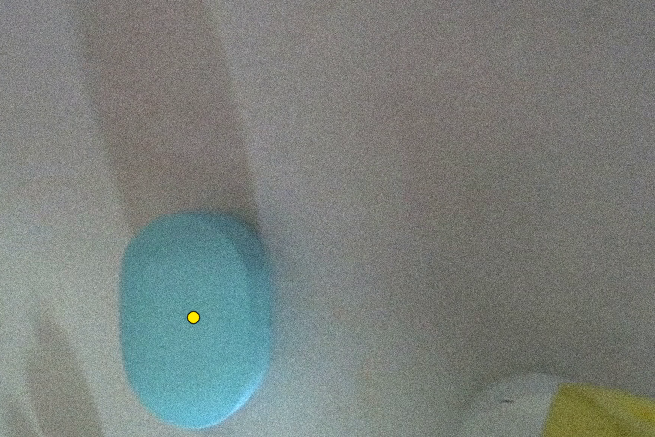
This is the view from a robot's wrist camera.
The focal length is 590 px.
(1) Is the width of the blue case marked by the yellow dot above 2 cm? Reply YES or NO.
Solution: YES
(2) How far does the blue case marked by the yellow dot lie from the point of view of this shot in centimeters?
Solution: 16.0 cm
